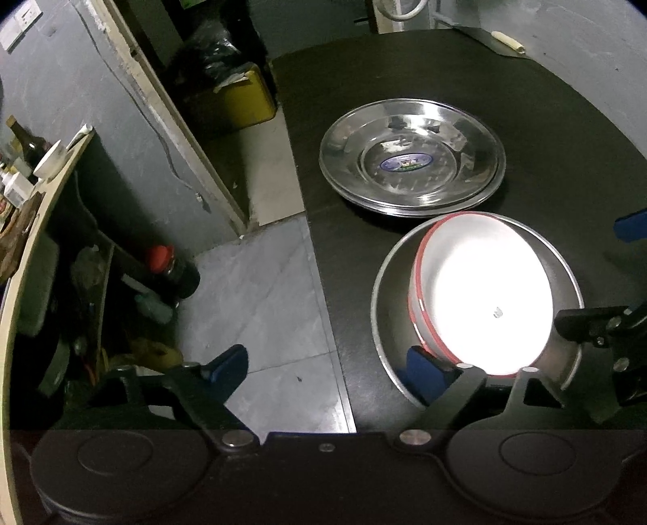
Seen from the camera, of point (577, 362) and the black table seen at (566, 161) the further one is the black table seen at (566, 161).
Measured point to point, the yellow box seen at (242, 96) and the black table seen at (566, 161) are 1.70 metres apart.
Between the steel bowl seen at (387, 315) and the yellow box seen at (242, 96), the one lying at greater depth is the yellow box.
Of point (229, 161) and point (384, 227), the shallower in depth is point (384, 227).
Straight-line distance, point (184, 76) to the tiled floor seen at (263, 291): 1.31 metres.
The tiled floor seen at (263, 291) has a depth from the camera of 1.11 metres.
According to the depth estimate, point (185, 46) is 1.19 metres from the camera.
